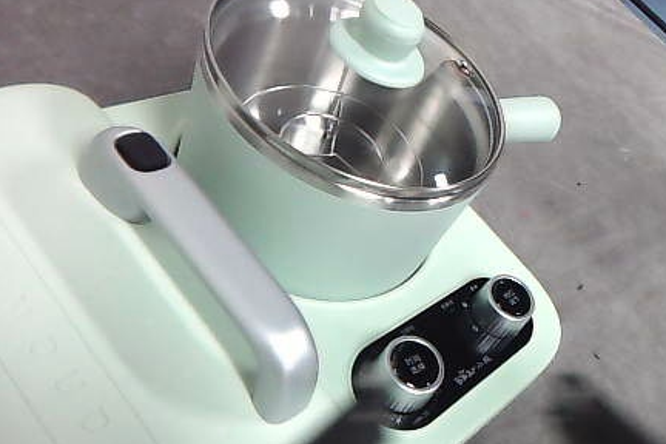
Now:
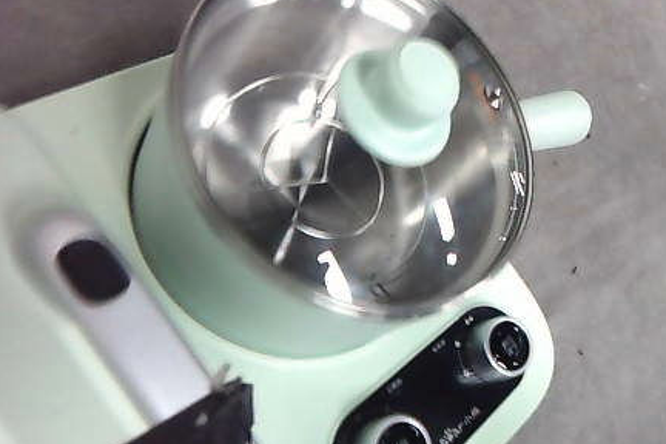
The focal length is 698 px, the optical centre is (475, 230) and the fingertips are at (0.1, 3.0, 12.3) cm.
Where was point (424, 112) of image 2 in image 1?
[399, 34]
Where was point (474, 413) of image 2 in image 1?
[485, 361]
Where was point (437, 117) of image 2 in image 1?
[410, 46]
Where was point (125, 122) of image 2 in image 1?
[166, 131]
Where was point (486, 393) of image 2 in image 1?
[497, 346]
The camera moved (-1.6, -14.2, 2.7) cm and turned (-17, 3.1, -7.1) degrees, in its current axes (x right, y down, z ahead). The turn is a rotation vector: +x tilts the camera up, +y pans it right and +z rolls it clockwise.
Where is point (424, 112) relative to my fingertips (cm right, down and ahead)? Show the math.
Match in image 1: (399, 34)
Lens distortion: small
Without the rotation = (399, 34) rotated by (17, -3.1, 7.1) degrees = (389, -232)
Shift in y = -232 - 112 = -344 px
Pixels from centre = -232 - 230 = -462 px
Depth = (focal length * move down - pixels from centre * move ahead) / shift = (698 * (-14.2) - (-462) * 2.7) / (-344) = (-9911.6 - (-1247.4)) / (-344) = -8664.2 / (-344) = 25.2 cm
Right of the camera = (x - centre x) * depth / focal length = (424 - 475) * 25.2 / 698 = -1.8 cm
Down from the camera = (y - centre y) * depth / focal length = (112 - 230) * 25.2 / 698 = -4.3 cm
From the fingertips = (right, down, depth) - fingertips = (-1.8, -4.3, 25.2) - (0.1, 3.0, 12.3) = (-1.9, -7.3, 12.9) cm
Between the fingers? no
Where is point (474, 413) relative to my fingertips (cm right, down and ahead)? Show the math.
Match in image 1: (485, 361)
Lens distortion: small
Without the rotation = (485, 361) rotated by (17, -3.1, 7.1) degrees = (444, 150)
Shift in y = 150 - 413 = -263 px
Pixels from centre = 150 - 230 = -80 px
Depth = (focal length * move down - pixels from centre * move ahead) / shift = (698 * (-14.2) - (-80) * 2.7) / (-263) = (-9911.6 - (-216)) / (-263) = -9695.6 / (-263) = 36.9 cm
Right of the camera = (x - centre x) * depth / focal length = (474 - 475) * 36.9 / 698 = -0.1 cm
Down from the camera = (y - centre y) * depth / focal length = (413 - 230) * 36.9 / 698 = 9.7 cm
From the fingertips = (right, down, depth) - fingertips = (-0.1, 9.7, 36.9) - (0.1, 3.0, 12.3) = (-0.2, 6.7, 24.6) cm
Between the fingers? no
